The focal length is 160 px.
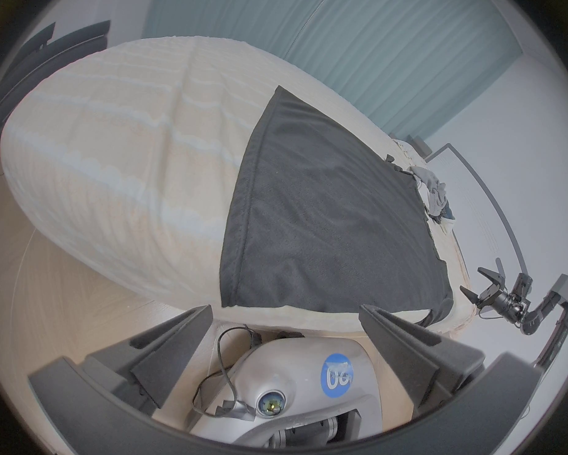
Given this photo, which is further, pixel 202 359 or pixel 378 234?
pixel 202 359

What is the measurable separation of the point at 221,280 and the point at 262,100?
1.000 ft

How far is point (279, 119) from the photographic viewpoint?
0.742 feet

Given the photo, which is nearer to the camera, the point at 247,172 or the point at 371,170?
the point at 247,172

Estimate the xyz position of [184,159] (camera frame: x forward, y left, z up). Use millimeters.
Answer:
(119, 86, 59)

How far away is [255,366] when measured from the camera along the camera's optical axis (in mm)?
219

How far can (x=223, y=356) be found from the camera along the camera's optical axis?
0.362 metres

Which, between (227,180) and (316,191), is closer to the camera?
(227,180)

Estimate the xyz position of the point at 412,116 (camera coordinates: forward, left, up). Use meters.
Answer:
(1.209, -1.388, 1.210)

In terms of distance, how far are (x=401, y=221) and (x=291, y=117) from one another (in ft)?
0.993

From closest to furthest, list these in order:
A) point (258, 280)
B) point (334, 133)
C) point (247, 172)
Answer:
point (258, 280), point (247, 172), point (334, 133)

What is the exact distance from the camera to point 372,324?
0.228ft

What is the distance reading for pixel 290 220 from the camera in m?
0.141

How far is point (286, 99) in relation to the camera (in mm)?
284

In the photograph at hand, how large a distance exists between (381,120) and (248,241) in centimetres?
197.0

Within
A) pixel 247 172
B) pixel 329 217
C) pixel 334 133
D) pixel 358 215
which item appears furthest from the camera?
pixel 334 133

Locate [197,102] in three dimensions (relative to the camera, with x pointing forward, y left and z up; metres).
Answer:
(0.160, 0.113, 0.163)

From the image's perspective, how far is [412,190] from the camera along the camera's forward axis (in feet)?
1.600

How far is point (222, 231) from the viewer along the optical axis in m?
0.115

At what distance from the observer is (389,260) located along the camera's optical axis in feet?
0.666

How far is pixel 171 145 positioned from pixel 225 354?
517 millimetres

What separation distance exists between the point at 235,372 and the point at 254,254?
269mm

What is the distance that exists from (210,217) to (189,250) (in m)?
0.028
